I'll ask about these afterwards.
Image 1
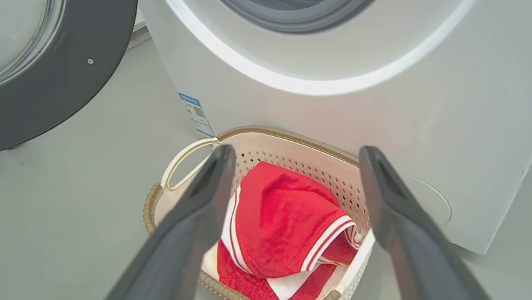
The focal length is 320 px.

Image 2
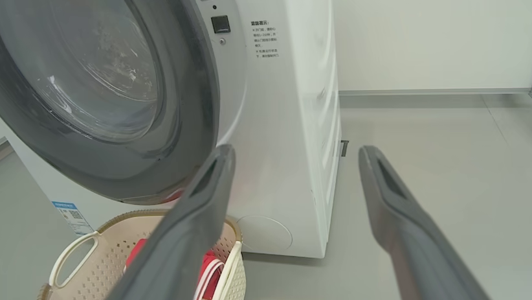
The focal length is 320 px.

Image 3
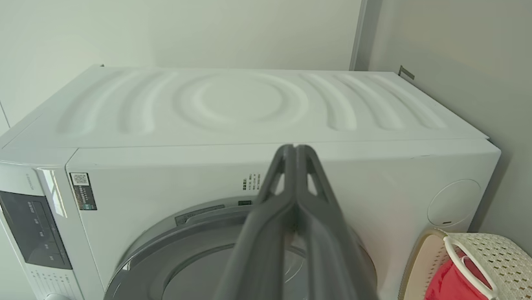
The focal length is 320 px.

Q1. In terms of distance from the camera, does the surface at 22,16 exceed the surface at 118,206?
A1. yes

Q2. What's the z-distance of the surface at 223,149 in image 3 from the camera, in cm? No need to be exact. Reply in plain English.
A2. The estimated depth of the surface at 223,149 in image 3 from the camera is 47 centimeters.

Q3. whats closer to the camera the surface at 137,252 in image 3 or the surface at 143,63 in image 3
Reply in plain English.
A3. Of the surface at 137,252 in image 3 and the surface at 143,63 in image 3, the one in front from the camera's view is the surface at 137,252 in image 3.

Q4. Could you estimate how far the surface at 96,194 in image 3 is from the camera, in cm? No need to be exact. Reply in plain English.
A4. The surface at 96,194 in image 3 lies at roughly 46 centimeters from the camera.

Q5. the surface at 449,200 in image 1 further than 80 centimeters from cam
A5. no

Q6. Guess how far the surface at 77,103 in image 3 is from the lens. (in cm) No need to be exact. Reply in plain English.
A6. Relative to the camera, the surface at 77,103 in image 3 sits at a depth of 58 centimeters.

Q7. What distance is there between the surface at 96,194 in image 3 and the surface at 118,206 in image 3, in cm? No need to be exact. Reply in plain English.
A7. The straight-line distance between the surface at 96,194 in image 3 and the surface at 118,206 in image 3 is 4 centimeters.

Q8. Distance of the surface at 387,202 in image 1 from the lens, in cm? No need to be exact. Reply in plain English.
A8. Relative to the camera, the surface at 387,202 in image 1 sits at a depth of 9 centimeters.

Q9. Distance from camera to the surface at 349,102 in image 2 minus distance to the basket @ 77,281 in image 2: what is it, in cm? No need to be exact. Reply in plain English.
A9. The difference in camera distance, the surface at 349,102 in image 2 minus the basket @ 77,281 in image 2, is 65 centimeters.

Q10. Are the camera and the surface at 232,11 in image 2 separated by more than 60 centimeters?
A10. no

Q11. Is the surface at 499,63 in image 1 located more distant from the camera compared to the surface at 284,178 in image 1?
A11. no

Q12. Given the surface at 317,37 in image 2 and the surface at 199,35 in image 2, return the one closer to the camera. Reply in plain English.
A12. Depth-wise, of the surface at 317,37 in image 2 and the surface at 199,35 in image 2, the nearer is the surface at 199,35 in image 2.

